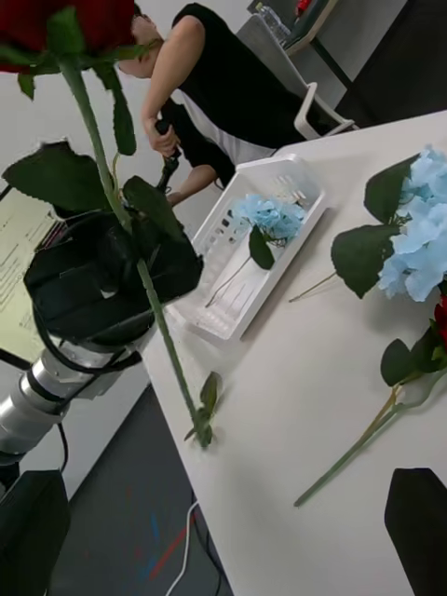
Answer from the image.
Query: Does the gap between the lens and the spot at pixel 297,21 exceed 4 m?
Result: No
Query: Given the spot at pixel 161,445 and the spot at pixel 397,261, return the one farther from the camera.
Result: The spot at pixel 161,445
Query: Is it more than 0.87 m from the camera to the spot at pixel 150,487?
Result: Yes
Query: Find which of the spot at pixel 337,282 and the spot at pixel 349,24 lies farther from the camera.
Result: The spot at pixel 349,24
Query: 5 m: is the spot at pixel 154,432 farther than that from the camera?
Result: No
